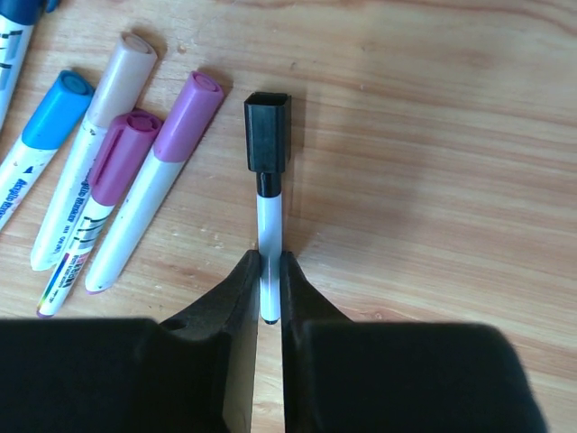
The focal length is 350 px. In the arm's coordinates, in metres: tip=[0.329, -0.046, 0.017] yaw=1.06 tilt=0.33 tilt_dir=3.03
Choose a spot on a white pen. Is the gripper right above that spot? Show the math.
White pen: pixel (269, 225)
Where the gripper would land: (272, 255)
Error right in the picture ≈ 0.001 m
Error up in the picture ≈ 0.022 m
Picture right, in the arm's axes = (cos(yaw), sin(yaw)) = (cos(1.06), sin(1.06)) = (0.489, 0.872)
Picture up, in the arm's axes = (-sin(yaw), cos(yaw)) = (-0.872, 0.489)
Move = error right × picture right + error up × picture up = 0.001 × (0.489, 0.872) + 0.022 × (-0.872, 0.489) = (-0.019, 0.012) m
New position = tip + move = (0.329, -0.046) + (-0.019, 0.012) = (0.310, -0.034) m
Distance to move = √((-0.019)² + 0.012²) = 0.022 m
Lined up (within 0.02 m)? 0.022 ≥ 0.02, so no
